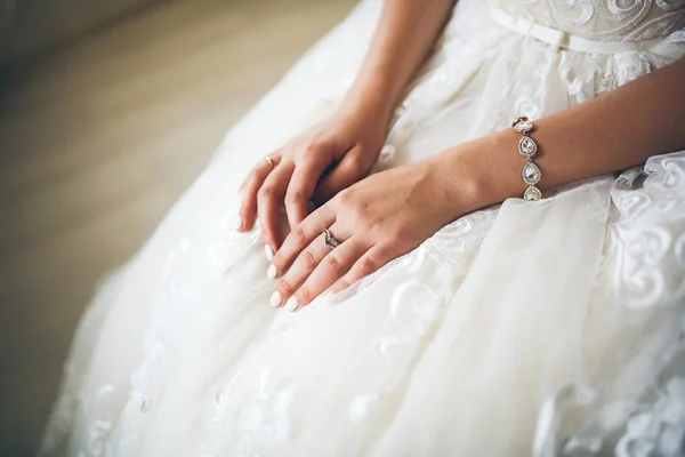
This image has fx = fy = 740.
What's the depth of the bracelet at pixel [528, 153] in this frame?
Roughly 21.4 in
